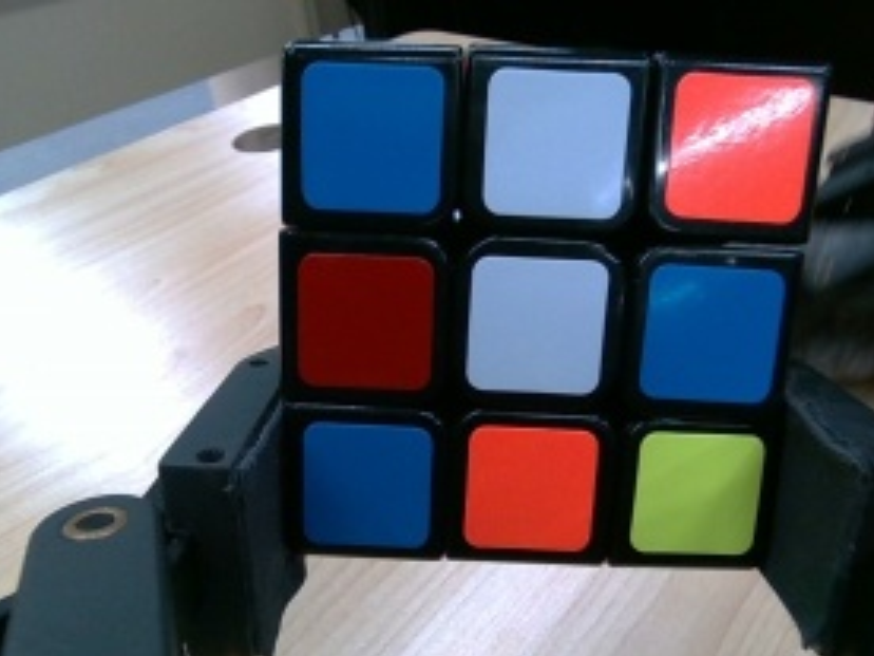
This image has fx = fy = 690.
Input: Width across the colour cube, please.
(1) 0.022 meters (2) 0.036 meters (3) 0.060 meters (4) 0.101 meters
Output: 3
